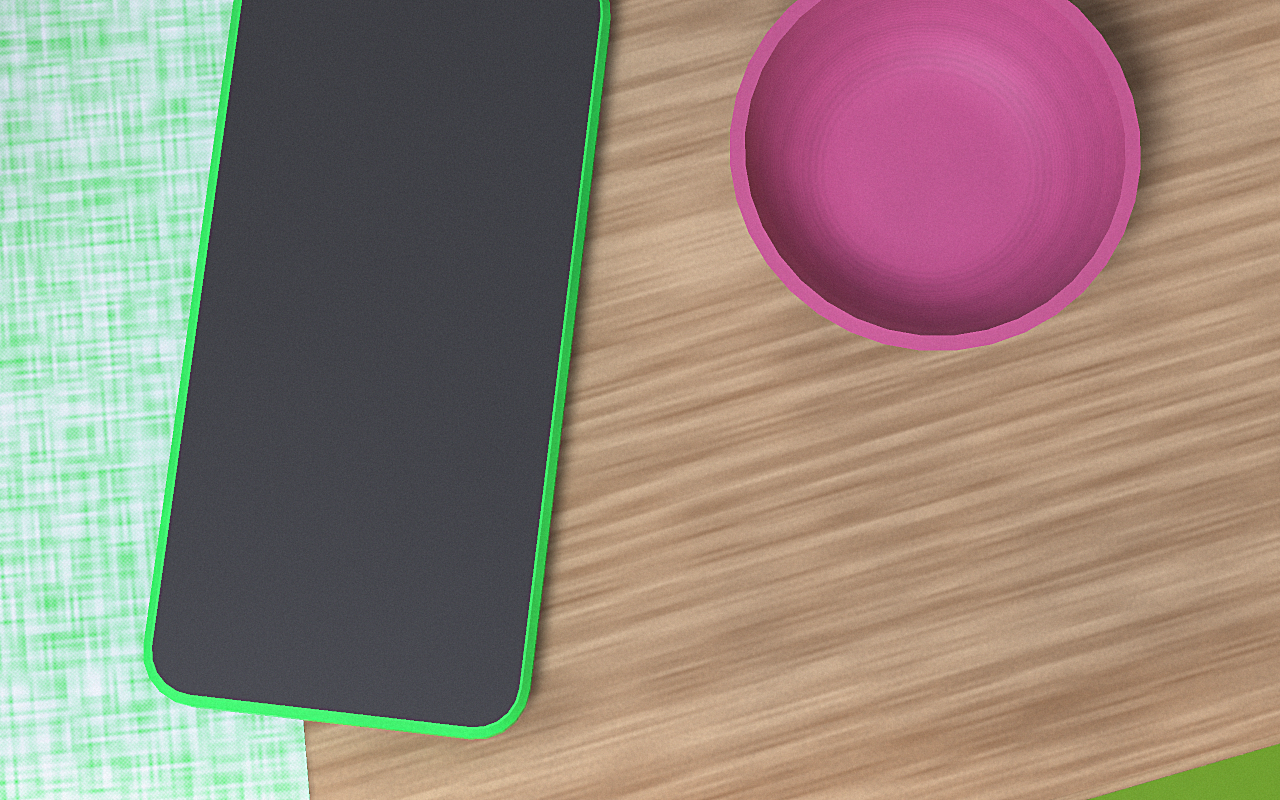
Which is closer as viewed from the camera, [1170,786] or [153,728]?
[153,728]

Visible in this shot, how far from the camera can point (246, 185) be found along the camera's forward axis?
25.95 inches

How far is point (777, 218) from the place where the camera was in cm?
65.3

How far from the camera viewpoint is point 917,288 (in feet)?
2.16

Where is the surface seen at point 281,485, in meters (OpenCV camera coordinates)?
(-0.071, 0.017, 0.649)

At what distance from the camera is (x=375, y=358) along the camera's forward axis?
0.65 m

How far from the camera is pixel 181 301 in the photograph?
0.66 metres

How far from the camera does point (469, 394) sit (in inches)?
25.69

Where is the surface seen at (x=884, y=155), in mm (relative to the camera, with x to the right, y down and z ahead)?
(49, -49, 666)

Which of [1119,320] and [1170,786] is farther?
[1170,786]

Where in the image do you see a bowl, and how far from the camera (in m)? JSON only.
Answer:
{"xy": [935, 163], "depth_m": 0.665}

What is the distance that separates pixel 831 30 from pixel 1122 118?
2.39 inches

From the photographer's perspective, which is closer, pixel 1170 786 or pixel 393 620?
pixel 393 620

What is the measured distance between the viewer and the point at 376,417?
0.65 metres

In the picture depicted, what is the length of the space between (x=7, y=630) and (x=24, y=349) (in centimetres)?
5.7

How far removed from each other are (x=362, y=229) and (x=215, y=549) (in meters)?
0.07

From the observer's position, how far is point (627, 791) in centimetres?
64.9

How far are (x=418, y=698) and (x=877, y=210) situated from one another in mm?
134
